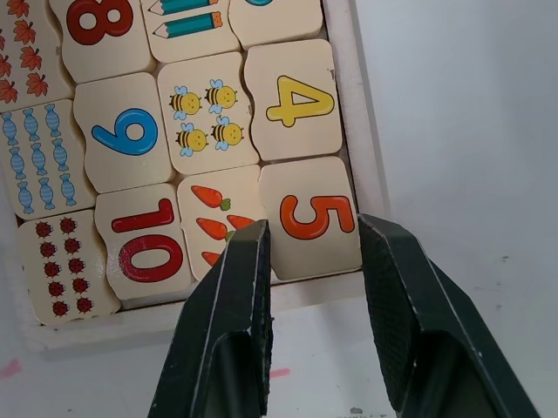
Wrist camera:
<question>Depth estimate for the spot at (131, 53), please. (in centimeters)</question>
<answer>Its depth is about 10.6 cm.</answer>
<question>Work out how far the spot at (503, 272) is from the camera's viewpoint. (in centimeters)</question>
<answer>Looks like 11.1 cm.</answer>
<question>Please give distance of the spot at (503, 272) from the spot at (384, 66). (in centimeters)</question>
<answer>7.7 cm or so.</answer>
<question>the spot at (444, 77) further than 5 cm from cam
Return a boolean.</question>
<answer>true</answer>
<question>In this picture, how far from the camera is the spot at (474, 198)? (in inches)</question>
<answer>Looks like 4.3 in.</answer>
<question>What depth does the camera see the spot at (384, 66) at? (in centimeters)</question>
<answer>Roughly 10.6 cm.</answer>
